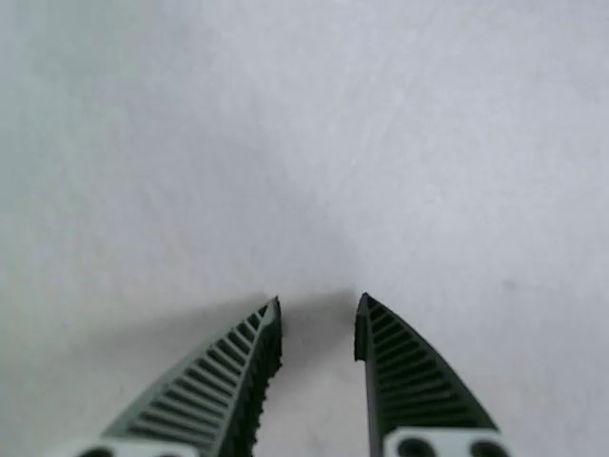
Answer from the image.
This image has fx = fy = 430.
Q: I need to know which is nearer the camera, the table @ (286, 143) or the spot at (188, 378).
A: spot at (188, 378)
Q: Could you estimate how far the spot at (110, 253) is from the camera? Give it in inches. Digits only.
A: 4.9
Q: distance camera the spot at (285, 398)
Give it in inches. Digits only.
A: 5.2
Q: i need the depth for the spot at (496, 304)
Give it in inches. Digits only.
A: 5.7
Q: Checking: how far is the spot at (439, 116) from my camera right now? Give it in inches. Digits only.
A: 5.8
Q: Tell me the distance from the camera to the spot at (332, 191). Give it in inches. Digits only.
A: 5.4
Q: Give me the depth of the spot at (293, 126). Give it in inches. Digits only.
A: 5.4
